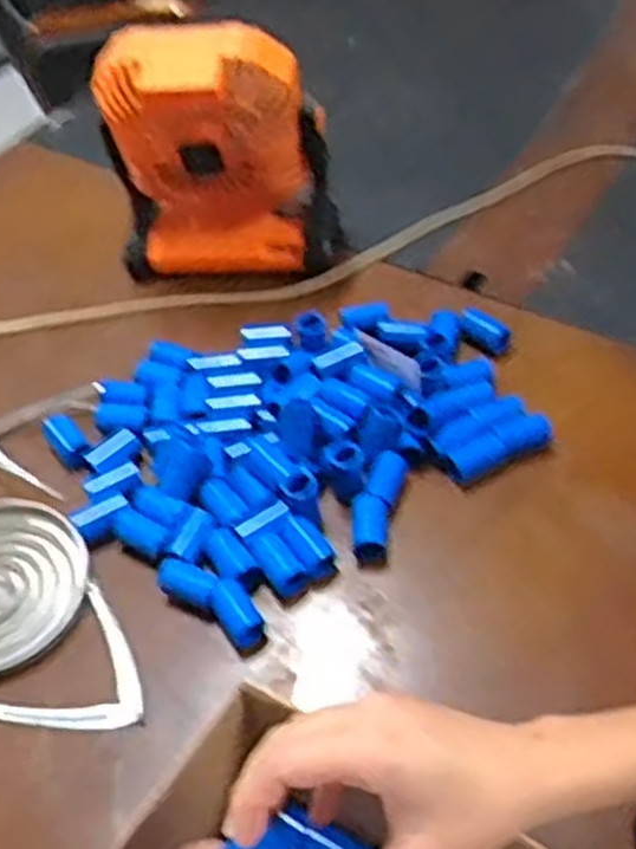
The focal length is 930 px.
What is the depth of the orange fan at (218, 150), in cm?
89.2
